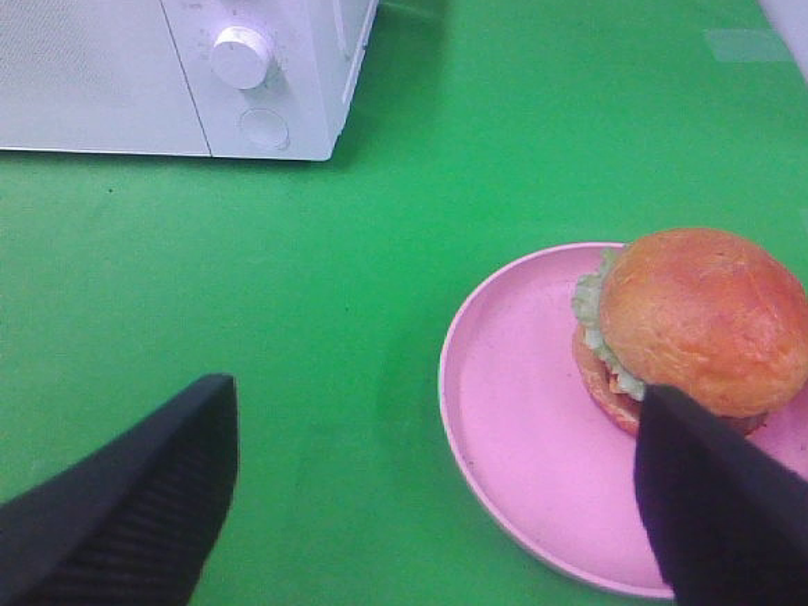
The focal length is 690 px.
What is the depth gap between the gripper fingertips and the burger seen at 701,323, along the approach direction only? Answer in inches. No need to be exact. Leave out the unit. 6
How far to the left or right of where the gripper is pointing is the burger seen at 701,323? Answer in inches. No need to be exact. 4 right
